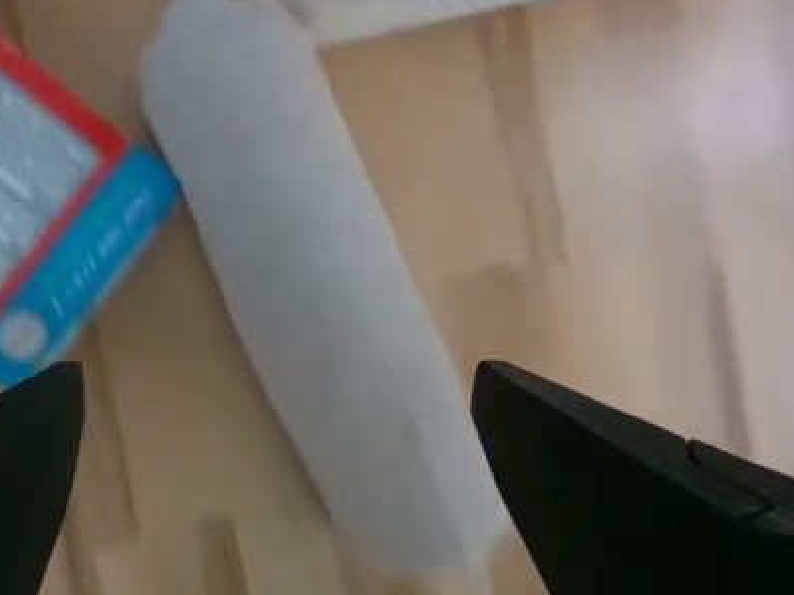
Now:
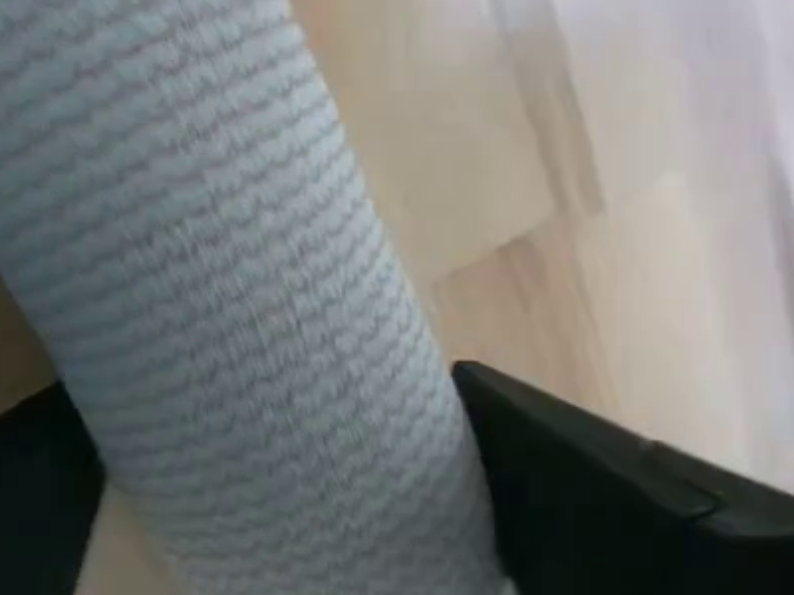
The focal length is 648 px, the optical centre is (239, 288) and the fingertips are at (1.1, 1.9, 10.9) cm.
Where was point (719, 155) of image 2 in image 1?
[663, 245]
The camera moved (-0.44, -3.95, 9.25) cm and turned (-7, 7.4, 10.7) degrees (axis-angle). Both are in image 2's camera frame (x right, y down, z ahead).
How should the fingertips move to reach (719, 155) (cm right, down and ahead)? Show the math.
Same point in image 1: (663, 245)
Lens distortion: small
With the camera's turn undone = (663, 245) rotated by (7, -7.4, -10.7) degrees = (539, 103)
Parallax in x = 539 - 719 = -180 px
Pixels from centre = 539 - 239 = 300 px
Depth = (focal length * move right - pixels from centre * move ahead) / parallax = (648 * (-0.44) - 300 * 9.25) / (-180) = (-285.12 - 2775) / (-180) = -3060.12 / (-180) = 17.0 cm
Right of the camera: about 12.8 cm
Down from the camera: about -3.5 cm
From the fingertips = (right, down, depth) - fingertips = (12.8, -3.5, 17.0) - (1.1, 1.9, 10.9) = (11.7, -5.4, 6.1) cm
If I closed now, would that point be between the fingertips? no
